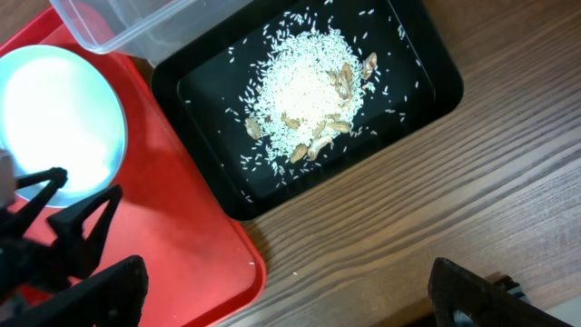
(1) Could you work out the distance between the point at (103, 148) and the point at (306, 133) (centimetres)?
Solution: 24.1 centimetres
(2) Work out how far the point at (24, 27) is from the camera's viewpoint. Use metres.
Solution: 0.326 metres
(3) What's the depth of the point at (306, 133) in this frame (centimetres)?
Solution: 32.9 centimetres
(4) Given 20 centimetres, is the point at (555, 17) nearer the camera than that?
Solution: no
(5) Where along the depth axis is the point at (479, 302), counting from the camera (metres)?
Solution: 0.071 metres
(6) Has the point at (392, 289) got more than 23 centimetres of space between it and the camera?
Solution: yes
